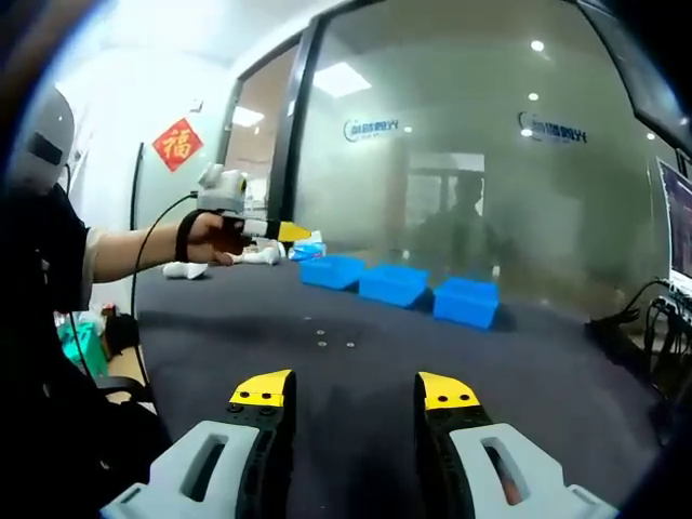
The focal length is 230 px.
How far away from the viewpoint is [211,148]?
1.368 m

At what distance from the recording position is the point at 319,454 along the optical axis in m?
0.120

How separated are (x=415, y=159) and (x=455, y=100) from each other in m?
0.261

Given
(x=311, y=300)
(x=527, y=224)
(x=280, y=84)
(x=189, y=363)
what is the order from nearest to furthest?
(x=189, y=363)
(x=311, y=300)
(x=527, y=224)
(x=280, y=84)

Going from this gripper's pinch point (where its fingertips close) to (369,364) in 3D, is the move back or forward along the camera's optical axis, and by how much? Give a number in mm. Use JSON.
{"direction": "forward", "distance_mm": 116}

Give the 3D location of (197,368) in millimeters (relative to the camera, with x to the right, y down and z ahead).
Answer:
(-172, 110, 185)

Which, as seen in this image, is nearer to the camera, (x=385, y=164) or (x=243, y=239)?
(x=243, y=239)

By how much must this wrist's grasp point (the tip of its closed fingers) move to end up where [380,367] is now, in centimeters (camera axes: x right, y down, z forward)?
(1.6, 5.9, 11.3)

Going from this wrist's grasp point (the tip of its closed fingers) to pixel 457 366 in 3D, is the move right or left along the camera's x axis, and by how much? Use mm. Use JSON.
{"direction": "right", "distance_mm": 113}

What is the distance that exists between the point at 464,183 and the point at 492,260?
0.237 metres

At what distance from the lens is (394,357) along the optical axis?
0.857 feet

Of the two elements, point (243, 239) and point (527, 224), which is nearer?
point (243, 239)

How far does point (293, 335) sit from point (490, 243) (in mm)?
561

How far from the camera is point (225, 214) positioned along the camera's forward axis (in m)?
0.277

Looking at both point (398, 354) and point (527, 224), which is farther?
point (527, 224)

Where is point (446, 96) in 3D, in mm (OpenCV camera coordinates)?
(294, -556, 556)

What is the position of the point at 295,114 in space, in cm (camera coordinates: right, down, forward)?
(-29.7, -74.6, 91.4)

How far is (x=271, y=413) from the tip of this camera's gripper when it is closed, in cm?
7.4

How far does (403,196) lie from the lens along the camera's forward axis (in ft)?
2.318

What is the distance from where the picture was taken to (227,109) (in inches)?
53.34

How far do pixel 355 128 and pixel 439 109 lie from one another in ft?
1.114

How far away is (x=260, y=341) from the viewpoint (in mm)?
268

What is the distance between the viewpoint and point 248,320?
12.61 inches

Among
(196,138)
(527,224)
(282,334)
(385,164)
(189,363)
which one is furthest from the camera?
(196,138)

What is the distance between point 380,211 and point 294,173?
0.504 metres

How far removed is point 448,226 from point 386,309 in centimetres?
36.5

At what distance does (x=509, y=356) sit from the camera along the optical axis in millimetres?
250
